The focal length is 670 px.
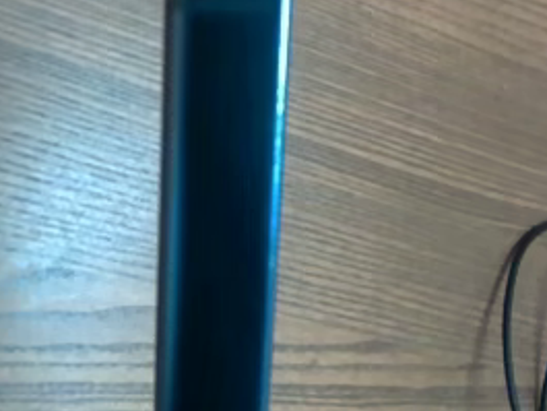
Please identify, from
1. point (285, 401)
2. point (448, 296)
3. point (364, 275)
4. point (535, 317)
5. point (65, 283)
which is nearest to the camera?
point (65, 283)

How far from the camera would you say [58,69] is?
0.297 meters

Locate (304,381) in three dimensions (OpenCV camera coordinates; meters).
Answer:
(0.015, 0.093, 0.357)

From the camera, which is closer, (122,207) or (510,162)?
(122,207)

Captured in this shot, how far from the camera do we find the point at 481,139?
41.6 cm

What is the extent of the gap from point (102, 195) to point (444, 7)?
8.91 inches

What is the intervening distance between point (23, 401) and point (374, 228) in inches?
8.06

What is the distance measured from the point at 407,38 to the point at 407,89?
28mm

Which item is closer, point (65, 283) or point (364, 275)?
point (65, 283)

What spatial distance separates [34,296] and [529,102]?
1.030 ft

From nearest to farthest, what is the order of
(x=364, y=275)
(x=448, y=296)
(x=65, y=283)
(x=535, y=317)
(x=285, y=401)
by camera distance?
(x=65, y=283)
(x=285, y=401)
(x=364, y=275)
(x=448, y=296)
(x=535, y=317)

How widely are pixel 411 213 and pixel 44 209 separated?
20.4 centimetres

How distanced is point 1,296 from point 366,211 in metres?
0.197

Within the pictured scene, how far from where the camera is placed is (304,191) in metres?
0.358

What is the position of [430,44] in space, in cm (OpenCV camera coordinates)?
(8.6, -9.0, 39.8)

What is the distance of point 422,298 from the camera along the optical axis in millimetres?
395

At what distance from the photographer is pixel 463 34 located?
0.409 meters

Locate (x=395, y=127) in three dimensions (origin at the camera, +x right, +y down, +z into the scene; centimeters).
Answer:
(6.5, -4.3, 38.6)

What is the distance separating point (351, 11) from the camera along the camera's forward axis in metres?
0.372

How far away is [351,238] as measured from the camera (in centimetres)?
37.2

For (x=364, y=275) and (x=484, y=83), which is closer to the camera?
(x=364, y=275)

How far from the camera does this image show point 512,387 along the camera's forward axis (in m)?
0.412

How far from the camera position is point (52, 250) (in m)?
0.294
